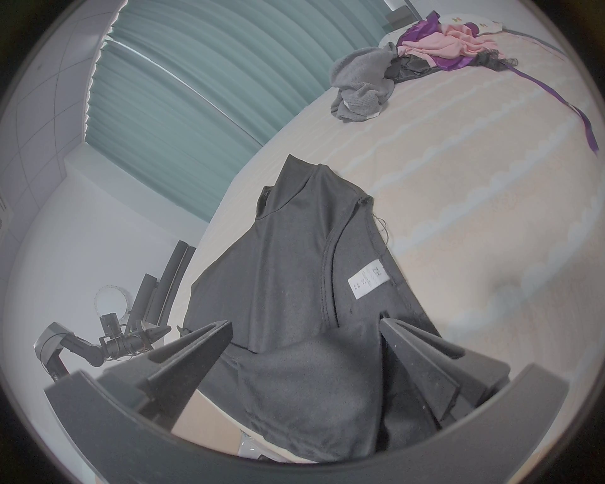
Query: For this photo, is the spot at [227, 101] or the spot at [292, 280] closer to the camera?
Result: The spot at [292, 280]
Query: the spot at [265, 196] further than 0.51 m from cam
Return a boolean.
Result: False
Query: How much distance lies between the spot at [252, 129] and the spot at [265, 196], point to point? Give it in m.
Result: ~1.459 m
